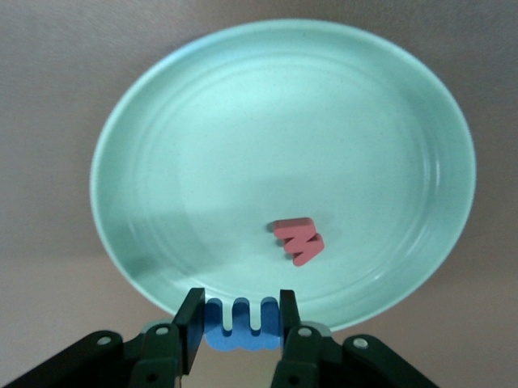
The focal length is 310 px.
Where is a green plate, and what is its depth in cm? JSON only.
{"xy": [267, 120], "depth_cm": 16.3}
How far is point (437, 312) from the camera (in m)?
0.26
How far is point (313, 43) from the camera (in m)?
0.13
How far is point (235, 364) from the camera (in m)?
0.29
